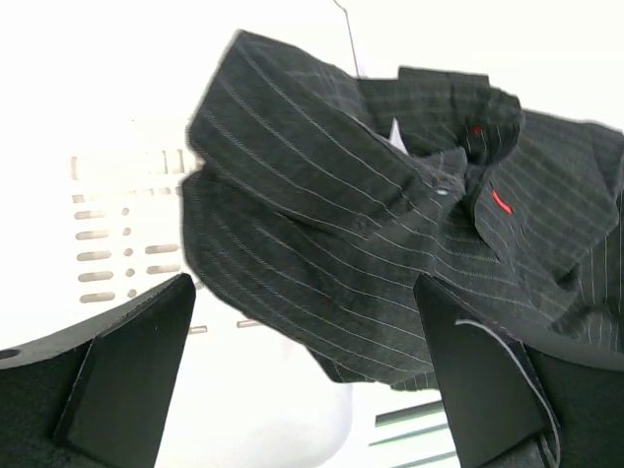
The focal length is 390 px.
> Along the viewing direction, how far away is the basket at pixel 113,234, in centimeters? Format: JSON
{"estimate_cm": 34.1}
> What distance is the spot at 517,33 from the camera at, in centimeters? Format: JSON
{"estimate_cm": 44.7}
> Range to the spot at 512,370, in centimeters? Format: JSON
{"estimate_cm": 8.2}
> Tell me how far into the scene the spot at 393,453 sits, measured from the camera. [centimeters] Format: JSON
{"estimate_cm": 38.4}
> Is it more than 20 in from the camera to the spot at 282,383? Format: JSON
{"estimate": false}
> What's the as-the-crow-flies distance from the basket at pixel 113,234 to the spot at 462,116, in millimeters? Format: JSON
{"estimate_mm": 326}
